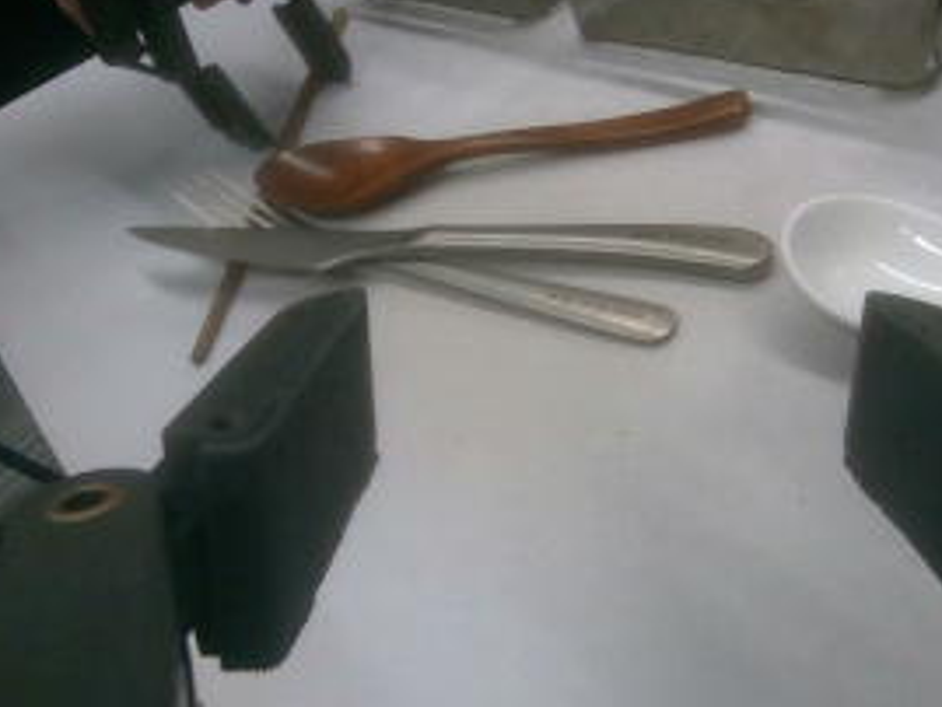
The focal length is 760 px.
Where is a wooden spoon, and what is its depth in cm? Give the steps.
Pixel: (327, 176)
Endpoints: (261, 188), (743, 119)
Size in pixels = sqrt((743 - 261)^2 + (188 - 119)^2) = 487 px
Real size: about 17.4 cm
Distance = focal length * real size / size in pixels = 760 * 17.4 / 487 = 27.2 cm
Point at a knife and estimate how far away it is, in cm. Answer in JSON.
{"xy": [688, 246], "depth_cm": 21.9}
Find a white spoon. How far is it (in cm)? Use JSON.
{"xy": [866, 243], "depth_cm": 18.9}
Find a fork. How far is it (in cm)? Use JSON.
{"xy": [215, 197], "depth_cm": 32.1}
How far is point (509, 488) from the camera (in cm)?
18.4
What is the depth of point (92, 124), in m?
0.41
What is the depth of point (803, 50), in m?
0.26
